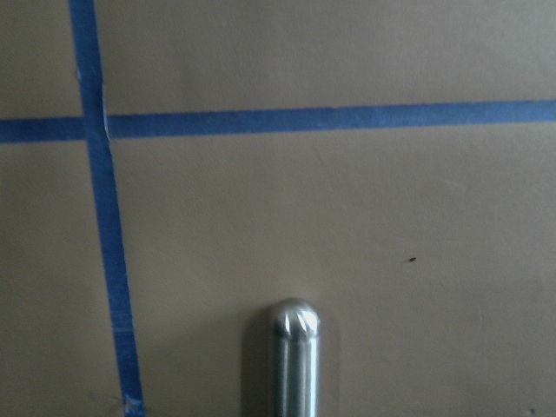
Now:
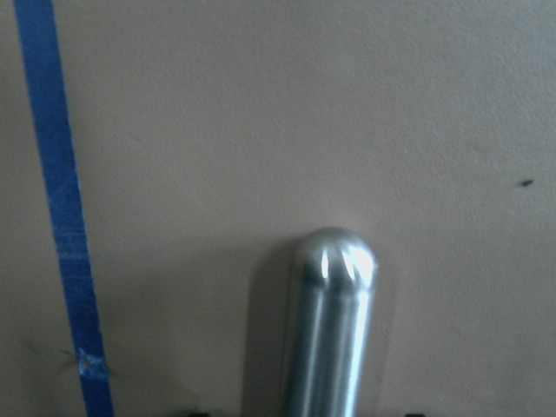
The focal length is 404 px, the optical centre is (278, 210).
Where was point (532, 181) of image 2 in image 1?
[415, 258]
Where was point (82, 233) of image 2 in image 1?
[129, 314]
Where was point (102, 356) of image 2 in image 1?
[141, 399]
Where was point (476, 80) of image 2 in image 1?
[370, 202]
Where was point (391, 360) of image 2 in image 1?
[342, 384]
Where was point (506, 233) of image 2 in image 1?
[405, 291]
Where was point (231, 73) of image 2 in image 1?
[222, 209]
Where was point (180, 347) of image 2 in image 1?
[196, 387]
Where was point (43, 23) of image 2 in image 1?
[108, 190]
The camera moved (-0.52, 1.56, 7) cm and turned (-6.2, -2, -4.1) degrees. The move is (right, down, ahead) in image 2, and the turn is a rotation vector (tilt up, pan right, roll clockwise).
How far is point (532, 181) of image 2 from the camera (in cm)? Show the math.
In image 1: (415, 258)
Lens distortion: small
Without the rotation = (415, 258) rotated by (6.2, 2, 4.1) degrees = (427, 225)
Shift in x = 427 − 532 = -105 px
Pixels from centre = 427 − 278 = 149 px
Depth = (focal length × move right − pixels from centre × move ahead) / shift = (404 × (-0.52) − 149 × 7) / (-105) = (-210.08 − 1043) / (-105) = -1253.08 / (-105) = 11.9 cm
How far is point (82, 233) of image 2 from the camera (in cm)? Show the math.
In image 1: (129, 314)
Lens distortion: small
Without the rotation = (129, 314) rotated by (6.2, 2, 4.1) degrees = (142, 258)
Shift in x = 142 − 82 = 60 px
Pixels from centre = 142 − 278 = -136 px
Depth = (focal length × move right − pixels from centre × move ahead) / shift = (404 × (-0.52) − (-136) × 7) / 60 = (-210.08 − (-952)) / 60 = 741.92 / 60 = 12.4 cm
